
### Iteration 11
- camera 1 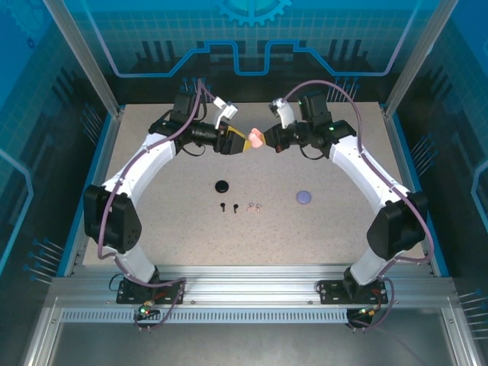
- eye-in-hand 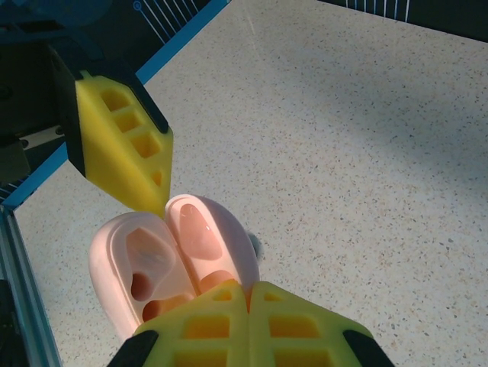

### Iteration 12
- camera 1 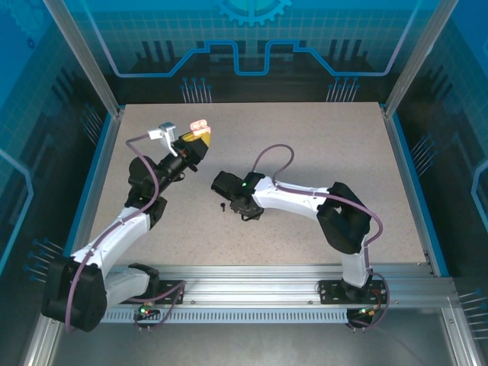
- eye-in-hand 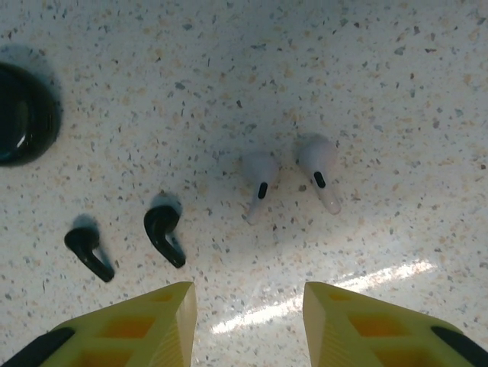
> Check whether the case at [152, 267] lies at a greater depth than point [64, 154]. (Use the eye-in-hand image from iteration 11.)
No.
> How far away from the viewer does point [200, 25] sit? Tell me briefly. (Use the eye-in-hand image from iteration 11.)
67 cm, roughly.
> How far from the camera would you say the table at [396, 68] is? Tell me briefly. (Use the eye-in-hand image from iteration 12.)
Approximately 13 cm.
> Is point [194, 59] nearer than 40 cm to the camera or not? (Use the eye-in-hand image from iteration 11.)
No.
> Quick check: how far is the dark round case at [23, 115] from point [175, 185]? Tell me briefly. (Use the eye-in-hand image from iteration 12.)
Approximately 7 cm.
